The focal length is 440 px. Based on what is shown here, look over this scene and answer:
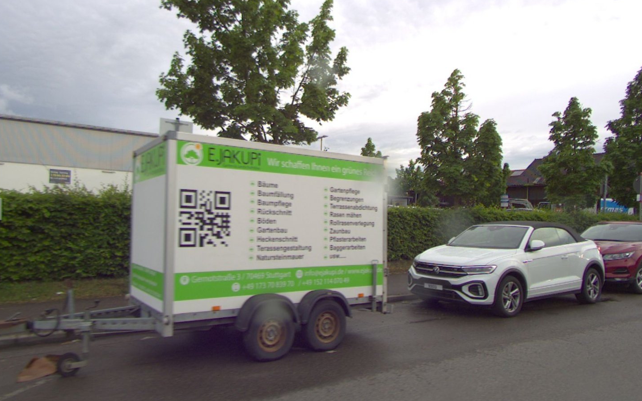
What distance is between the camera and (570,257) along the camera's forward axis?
8538 millimetres

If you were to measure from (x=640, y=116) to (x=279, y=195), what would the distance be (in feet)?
76.3

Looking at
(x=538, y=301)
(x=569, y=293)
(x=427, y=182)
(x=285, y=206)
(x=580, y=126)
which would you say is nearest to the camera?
(x=285, y=206)

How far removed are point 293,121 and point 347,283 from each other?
6.74 meters

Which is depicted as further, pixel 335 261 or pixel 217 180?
pixel 335 261

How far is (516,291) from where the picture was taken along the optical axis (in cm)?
757

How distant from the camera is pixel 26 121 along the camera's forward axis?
36.1 meters

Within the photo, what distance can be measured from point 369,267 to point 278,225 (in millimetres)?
1464

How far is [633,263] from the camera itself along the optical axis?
1016cm

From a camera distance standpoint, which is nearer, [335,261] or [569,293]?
[335,261]

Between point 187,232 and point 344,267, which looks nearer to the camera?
point 187,232

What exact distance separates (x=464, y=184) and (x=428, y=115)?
2426 mm

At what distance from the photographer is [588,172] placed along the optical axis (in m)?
18.1

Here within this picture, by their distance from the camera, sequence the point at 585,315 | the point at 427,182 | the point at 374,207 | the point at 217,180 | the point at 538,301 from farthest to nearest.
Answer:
the point at 427,182, the point at 538,301, the point at 585,315, the point at 374,207, the point at 217,180

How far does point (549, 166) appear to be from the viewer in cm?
1854

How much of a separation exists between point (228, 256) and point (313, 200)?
4.20 ft

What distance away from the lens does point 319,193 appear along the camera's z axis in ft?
17.8

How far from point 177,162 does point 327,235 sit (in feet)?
6.68

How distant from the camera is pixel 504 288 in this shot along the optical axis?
7369 millimetres

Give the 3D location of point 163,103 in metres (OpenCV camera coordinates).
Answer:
(-4.03, -2.38, 11.02)

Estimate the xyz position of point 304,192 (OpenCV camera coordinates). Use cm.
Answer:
(-21, -9, 527)

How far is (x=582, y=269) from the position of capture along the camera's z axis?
8833 mm

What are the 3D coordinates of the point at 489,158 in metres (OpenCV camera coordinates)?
(5.27, -1.28, 14.43)
